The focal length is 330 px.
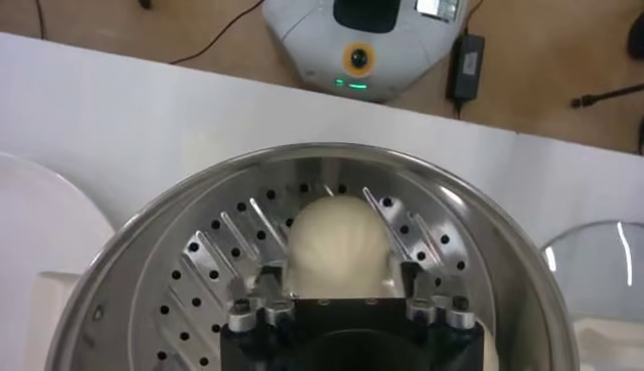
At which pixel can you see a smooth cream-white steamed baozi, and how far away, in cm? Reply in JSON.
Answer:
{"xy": [336, 242], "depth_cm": 22.9}

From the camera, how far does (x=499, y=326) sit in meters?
0.248

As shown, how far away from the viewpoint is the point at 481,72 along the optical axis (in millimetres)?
1157

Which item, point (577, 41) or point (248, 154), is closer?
point (248, 154)

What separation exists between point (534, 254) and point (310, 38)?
82.5 cm

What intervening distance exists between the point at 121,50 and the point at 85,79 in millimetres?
885

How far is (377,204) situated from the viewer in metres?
0.246

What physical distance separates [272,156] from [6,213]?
1.217 ft

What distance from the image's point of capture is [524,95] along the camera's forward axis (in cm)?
117.6

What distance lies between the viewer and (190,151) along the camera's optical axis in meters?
0.374

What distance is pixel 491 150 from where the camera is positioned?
405mm

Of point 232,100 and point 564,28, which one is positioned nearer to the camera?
point 232,100

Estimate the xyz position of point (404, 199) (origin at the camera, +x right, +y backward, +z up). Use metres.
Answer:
(0.059, -0.246, -0.005)

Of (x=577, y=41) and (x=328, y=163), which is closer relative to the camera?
(x=328, y=163)

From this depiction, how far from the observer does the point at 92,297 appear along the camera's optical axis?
17.3 centimetres

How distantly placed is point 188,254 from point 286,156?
121mm

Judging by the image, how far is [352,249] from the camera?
22.8cm

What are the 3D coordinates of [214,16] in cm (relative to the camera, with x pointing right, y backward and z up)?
(-36.1, -108.1, 57.4)
